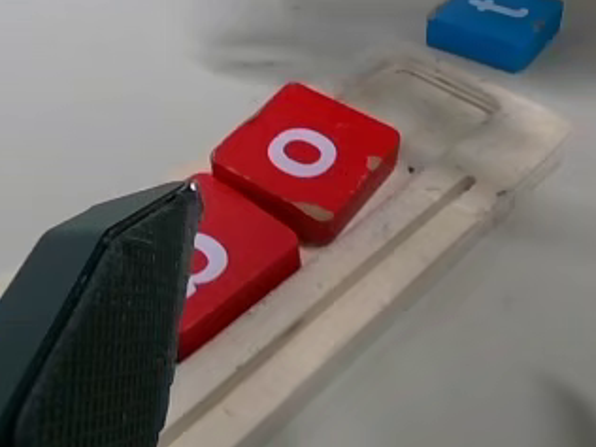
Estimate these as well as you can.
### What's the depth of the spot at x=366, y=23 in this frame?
22.8 centimeters.

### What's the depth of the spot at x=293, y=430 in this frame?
13.5 centimeters.

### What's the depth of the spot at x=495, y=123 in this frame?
18.5 centimeters.

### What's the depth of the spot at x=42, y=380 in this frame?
6.5 centimeters.

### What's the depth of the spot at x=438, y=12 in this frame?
21.0 centimeters.

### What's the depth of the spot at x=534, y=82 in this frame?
20.1 centimeters.

